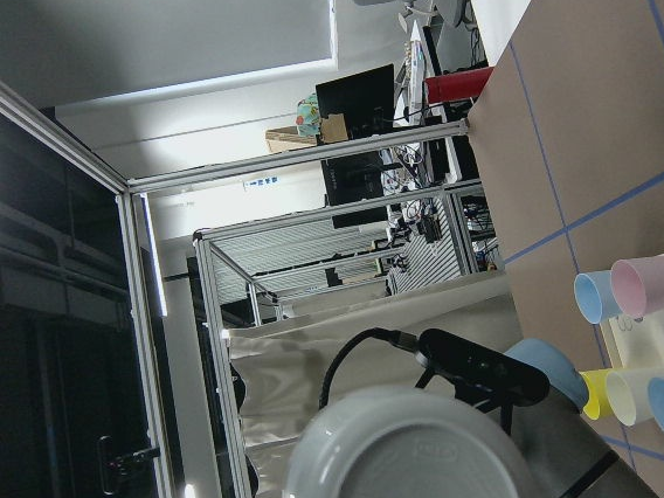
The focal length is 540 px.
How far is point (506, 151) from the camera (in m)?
1.226
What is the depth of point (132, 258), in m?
1.343
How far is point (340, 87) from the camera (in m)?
2.122
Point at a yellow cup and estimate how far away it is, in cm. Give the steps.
Position in the image: (599, 409)
Opposite edges: (595, 369), (599, 416)
Apparent size = sqrt((599 - 595)^2 + (416 - 369)^2) = 47 px
True size ≈ 7.2 cm
Distance from the camera = focal length * true size / apparent size = 540 * 7.2 / 47 = 82.7 cm
